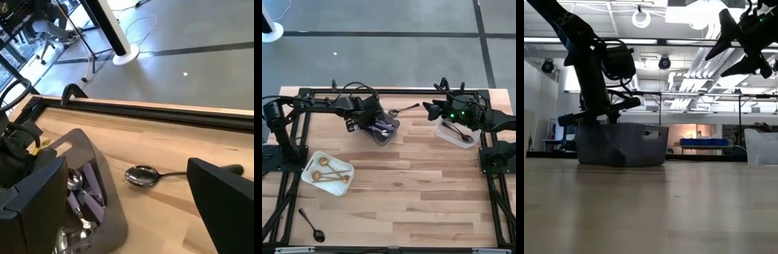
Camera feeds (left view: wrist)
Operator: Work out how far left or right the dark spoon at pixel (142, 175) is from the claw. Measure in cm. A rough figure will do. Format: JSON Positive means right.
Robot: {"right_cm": 4}
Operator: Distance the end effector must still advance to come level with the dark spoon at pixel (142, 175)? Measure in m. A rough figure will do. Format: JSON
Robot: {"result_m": 0.22}
